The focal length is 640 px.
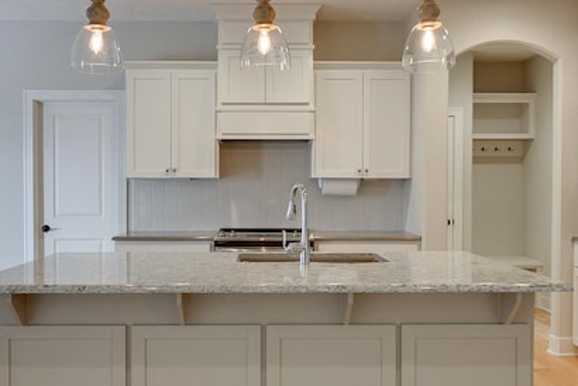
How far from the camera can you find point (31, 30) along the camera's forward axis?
5.26 m

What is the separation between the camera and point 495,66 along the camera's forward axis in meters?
6.94

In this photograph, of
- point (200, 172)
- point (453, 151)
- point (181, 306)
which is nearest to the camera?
point (181, 306)

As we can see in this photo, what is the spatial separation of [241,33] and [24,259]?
2.59 m

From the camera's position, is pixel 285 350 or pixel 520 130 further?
pixel 520 130

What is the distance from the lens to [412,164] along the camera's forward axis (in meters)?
5.00

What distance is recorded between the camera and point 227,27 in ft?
16.0

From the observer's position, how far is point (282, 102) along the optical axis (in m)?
4.85

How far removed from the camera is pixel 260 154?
5.31 m

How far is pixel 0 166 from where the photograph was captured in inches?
208

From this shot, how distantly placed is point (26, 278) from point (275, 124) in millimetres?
2729

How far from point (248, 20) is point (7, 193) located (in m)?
2.47

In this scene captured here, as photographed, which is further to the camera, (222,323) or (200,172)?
(200,172)

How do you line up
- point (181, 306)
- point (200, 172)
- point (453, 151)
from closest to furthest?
point (181, 306) → point (200, 172) → point (453, 151)

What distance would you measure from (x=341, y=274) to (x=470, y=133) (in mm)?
4200

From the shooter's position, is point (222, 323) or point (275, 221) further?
point (275, 221)

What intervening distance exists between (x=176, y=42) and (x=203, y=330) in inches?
130

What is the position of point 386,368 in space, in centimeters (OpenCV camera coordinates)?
(40, 72, 260)

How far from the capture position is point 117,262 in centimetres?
290

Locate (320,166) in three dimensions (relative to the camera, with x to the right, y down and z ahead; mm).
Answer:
(245, -202, 4996)

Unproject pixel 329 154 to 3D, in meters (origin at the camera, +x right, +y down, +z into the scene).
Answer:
(0.31, -0.30, 5.00)

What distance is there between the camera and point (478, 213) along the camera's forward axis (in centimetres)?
690

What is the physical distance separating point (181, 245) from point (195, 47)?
66.7 inches
